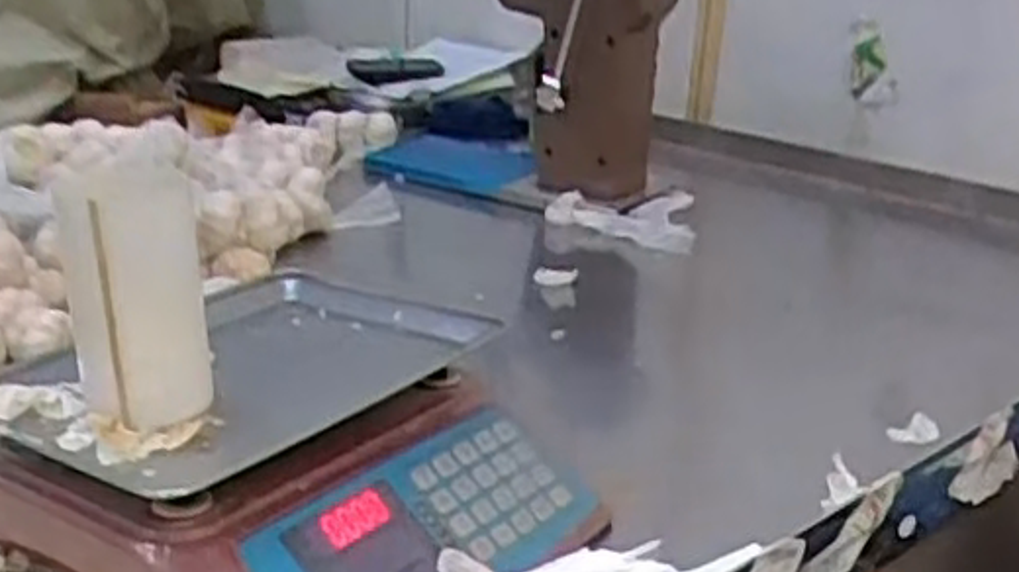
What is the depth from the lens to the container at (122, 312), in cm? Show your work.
Edge pixels: (116, 160), (156, 430)
True span parallel to the image plane ≈ 17.0 cm
Span in the image = √((156 − 116)² + (430 − 160)²) = 273 px
Focal length ≈ 1250 px
Depth = focal length × true span / span in the image = 1250 × 17.0 / 273 = 77.8 cm
